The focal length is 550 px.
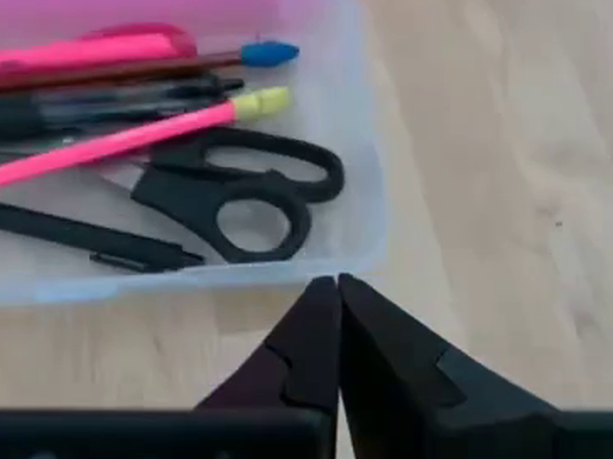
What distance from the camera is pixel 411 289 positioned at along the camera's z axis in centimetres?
21.7

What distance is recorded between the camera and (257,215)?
0.213 metres

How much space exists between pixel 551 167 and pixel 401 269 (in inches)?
3.45

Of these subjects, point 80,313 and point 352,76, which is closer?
point 80,313

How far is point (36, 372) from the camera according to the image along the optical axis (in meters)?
0.184

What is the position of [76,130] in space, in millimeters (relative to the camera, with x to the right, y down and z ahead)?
(-91, -39, 210)

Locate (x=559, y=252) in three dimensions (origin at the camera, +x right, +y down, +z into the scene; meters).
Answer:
(0.105, 0.009, 0.233)

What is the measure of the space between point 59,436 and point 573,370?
221 mm

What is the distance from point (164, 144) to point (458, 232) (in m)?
0.124

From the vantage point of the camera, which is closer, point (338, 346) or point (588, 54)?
point (338, 346)

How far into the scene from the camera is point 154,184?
203mm

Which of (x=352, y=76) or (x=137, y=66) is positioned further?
(x=352, y=76)

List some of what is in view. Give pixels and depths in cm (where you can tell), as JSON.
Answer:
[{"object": "clear tray", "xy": [363, 151]}, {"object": "pink pencil", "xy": [26, 162], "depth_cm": 19.0}, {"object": "pink highlighter", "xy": [26, 59], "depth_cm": 21.3}]

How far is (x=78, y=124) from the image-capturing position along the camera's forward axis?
0.210 m

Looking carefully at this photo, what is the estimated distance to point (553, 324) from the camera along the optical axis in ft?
0.728

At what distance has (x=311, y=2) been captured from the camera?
8.95 inches

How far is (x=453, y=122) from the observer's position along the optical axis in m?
0.247

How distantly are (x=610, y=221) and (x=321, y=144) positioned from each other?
0.129 m
